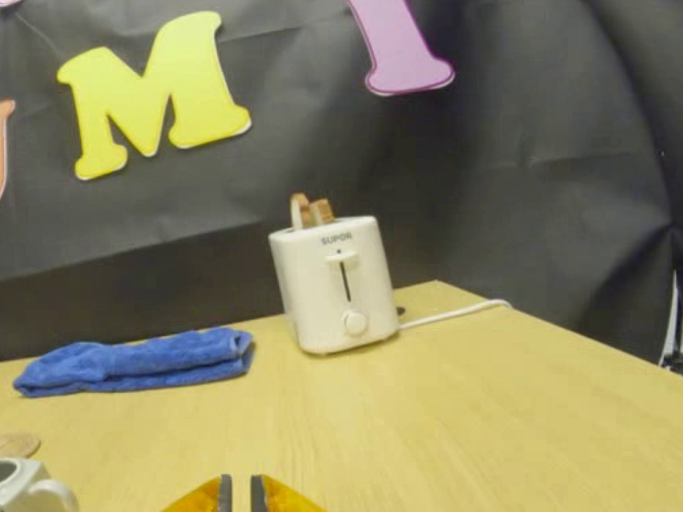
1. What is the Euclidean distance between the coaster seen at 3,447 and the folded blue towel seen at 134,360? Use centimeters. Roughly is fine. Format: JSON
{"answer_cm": 21}
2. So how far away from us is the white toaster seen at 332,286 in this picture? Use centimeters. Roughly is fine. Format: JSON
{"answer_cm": 49}
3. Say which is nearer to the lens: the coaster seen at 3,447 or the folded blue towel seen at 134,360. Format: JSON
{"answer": "coaster"}
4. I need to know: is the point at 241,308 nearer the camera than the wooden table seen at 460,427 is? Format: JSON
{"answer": false}
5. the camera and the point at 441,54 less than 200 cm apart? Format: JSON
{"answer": true}
